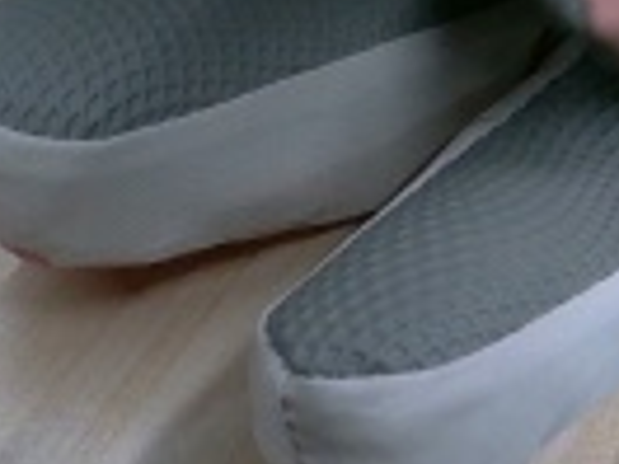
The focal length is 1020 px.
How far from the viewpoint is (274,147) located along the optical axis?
104 millimetres

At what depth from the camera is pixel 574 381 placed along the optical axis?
8.6 cm

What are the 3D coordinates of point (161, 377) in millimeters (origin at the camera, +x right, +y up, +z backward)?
(-16, -16, -110)

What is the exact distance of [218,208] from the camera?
105 mm

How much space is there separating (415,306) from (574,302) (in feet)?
0.044

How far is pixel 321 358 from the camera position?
8.1cm

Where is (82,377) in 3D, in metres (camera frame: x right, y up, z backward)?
(-0.025, -0.016, -0.109)

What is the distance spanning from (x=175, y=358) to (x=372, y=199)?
0.028m

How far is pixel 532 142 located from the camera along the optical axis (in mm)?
99

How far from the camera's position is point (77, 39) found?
0.100m

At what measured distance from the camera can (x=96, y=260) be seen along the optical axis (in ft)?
0.343

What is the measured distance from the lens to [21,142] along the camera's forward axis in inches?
3.68

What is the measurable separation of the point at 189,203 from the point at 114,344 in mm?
20

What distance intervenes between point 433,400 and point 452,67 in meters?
0.042

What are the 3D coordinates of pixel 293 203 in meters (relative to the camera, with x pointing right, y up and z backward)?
(-0.002, 0.003, -0.110)

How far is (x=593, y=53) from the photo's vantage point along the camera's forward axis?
104 millimetres
